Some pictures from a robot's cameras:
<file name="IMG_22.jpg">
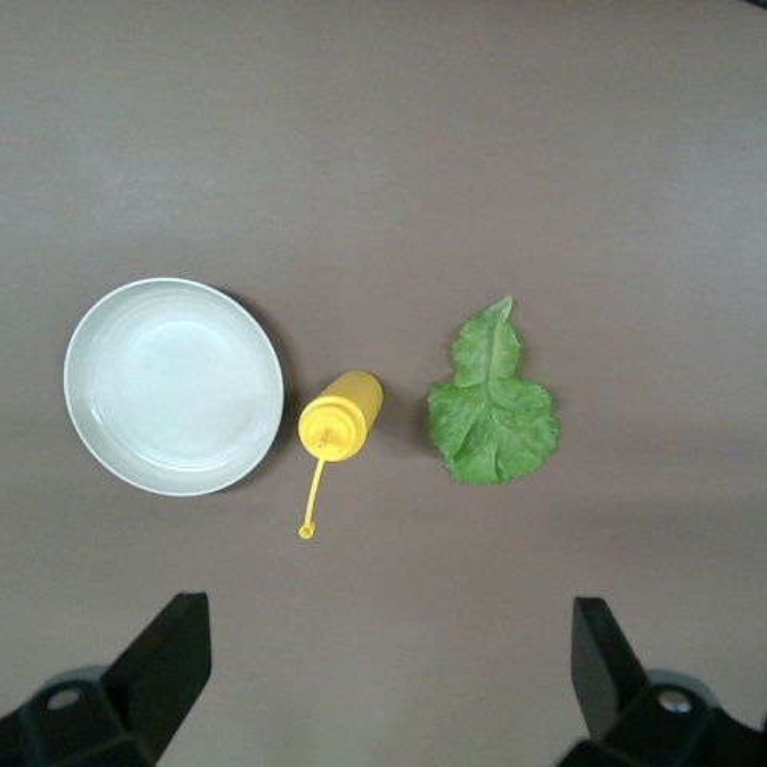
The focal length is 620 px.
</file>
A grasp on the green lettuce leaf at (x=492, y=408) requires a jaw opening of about 3.8 inches.
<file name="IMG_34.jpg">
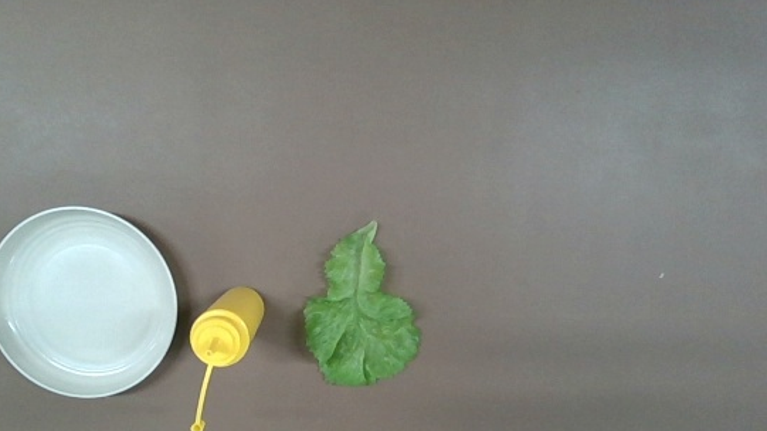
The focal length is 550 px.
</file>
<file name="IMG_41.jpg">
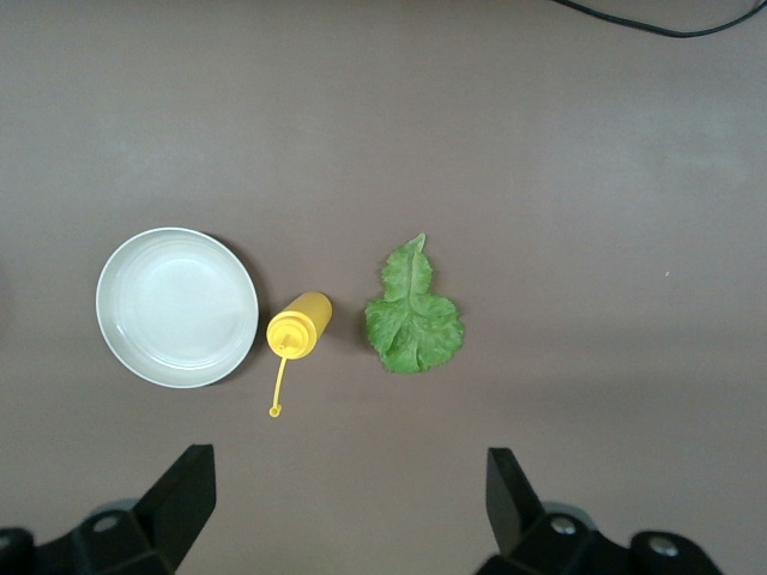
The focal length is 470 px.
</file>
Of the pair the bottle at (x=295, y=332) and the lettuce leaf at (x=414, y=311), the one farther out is the lettuce leaf.
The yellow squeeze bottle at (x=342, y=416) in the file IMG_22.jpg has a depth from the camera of 16.6 inches.
